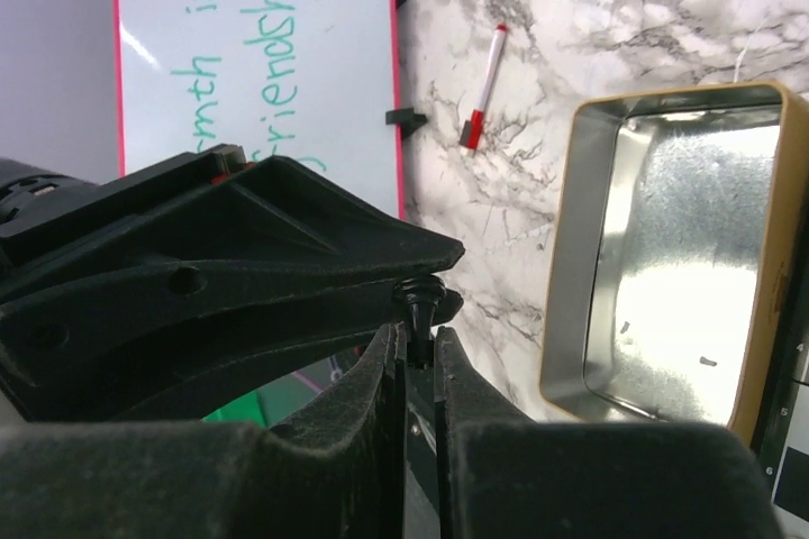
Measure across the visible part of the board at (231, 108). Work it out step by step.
Real size ≈ 29.1 cm
Edges: (118, 108), (396, 108)
Size in the image = 396 - 118 = 278 px
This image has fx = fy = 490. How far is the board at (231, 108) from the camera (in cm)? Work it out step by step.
Distance from the camera = focal length · real size / size in the image = 490 · 29.1 / 278 = 51.3 cm
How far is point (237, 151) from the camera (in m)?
0.177
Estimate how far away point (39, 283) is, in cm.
12.1
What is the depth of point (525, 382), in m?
0.397
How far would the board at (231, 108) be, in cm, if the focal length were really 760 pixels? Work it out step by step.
Distance from the camera = focal length · real size / size in the image = 760 · 29.1 / 278 = 79.6 cm
